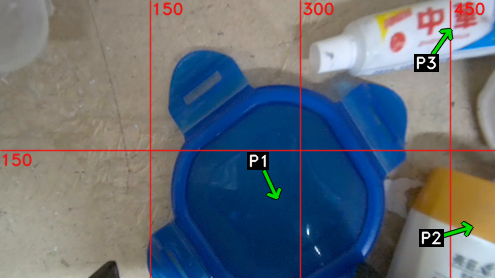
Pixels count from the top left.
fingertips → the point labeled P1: 1.3 inches
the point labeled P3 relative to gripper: 3.0 inches to the right / 3.3 inches up / 1.2 inches forward
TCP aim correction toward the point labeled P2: 3.2 inches to the right / 1.0 inches up
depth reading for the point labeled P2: 3.3 inches
